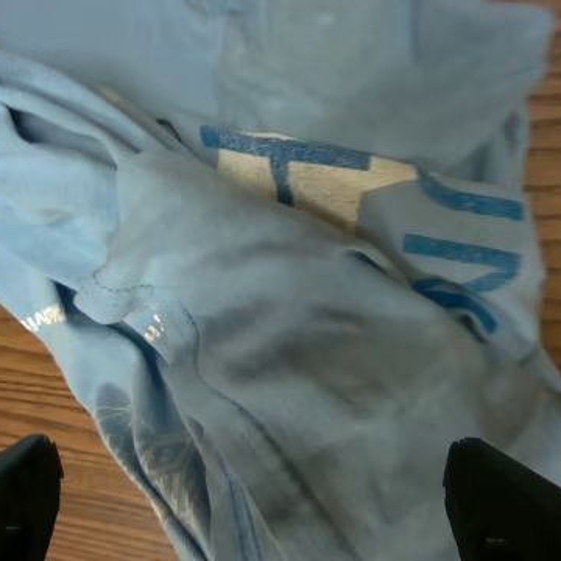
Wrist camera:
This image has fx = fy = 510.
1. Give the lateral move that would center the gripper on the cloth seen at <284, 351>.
right by 0.4 inches
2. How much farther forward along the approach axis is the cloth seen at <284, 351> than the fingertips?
1.8 inches
